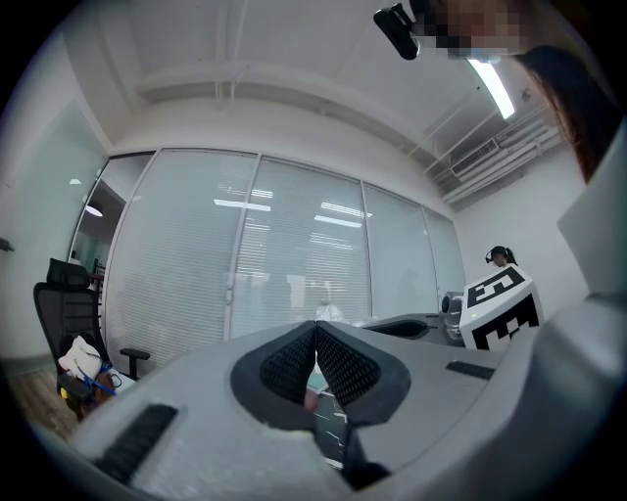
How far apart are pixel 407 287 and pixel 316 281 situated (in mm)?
959

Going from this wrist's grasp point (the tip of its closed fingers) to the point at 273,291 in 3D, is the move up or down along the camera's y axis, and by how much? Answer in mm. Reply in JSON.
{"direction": "down", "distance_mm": 231}

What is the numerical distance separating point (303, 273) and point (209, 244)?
69.9 cm

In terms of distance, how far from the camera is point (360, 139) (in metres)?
1.755

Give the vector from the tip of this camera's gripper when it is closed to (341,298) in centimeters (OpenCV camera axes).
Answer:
(20.3, 33.0, 98.3)

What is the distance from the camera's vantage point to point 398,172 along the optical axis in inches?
71.28

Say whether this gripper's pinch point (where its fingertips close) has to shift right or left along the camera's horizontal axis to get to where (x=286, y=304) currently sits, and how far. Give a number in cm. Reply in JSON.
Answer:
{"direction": "left", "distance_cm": 19.5}

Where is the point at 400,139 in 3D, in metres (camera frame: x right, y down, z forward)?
(1.403, -1.796, 1.876)

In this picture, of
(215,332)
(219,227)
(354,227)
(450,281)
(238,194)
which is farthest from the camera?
(450,281)

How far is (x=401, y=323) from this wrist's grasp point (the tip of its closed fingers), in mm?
117

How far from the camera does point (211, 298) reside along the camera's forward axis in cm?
81.8

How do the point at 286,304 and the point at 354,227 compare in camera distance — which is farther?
the point at 354,227

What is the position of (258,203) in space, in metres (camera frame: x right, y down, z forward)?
(-0.438, -0.364, 1.091)

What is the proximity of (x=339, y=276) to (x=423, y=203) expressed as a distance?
5.892 ft

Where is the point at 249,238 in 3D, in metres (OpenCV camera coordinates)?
(-0.461, -0.079, 1.001)

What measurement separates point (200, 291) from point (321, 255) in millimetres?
895

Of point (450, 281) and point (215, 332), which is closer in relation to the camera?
point (215, 332)

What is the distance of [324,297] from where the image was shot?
1.055 meters

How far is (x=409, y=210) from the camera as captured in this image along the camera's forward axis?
5.399ft

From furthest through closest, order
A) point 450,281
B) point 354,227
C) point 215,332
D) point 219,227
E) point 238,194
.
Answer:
point 450,281, point 354,227, point 238,194, point 219,227, point 215,332

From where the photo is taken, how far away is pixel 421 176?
6.736 feet

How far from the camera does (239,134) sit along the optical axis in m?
1.202

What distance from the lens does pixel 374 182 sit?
155.4cm

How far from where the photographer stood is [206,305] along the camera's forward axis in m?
0.796

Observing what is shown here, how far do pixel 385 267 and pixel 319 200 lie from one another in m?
0.866

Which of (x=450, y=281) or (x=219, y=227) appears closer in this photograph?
(x=219, y=227)

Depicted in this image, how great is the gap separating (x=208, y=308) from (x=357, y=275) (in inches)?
44.14
